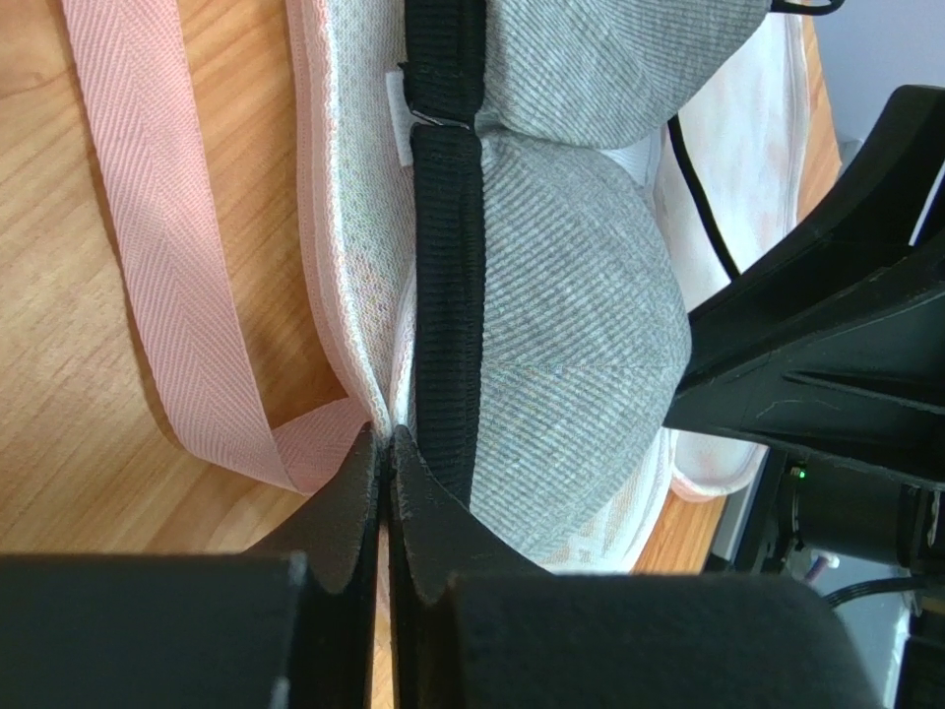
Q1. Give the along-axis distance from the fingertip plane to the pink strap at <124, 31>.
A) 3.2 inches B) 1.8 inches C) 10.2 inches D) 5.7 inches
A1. B

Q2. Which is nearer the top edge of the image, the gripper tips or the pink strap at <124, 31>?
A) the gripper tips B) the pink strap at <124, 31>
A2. B

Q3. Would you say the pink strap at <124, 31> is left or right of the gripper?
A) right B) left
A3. B

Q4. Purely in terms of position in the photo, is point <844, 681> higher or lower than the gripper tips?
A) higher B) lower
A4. B

